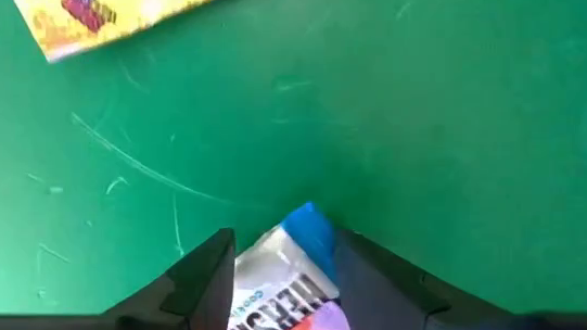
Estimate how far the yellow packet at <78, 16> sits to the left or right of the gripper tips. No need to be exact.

6 centimeters to the left

